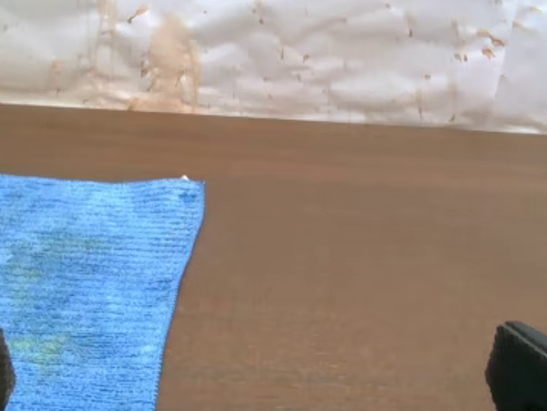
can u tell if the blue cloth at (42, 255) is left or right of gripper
left
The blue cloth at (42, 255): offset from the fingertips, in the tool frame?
left 6.5 inches / down 6.0 inches / forward 9.0 inches
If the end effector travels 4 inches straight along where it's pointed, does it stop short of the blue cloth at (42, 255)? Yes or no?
yes
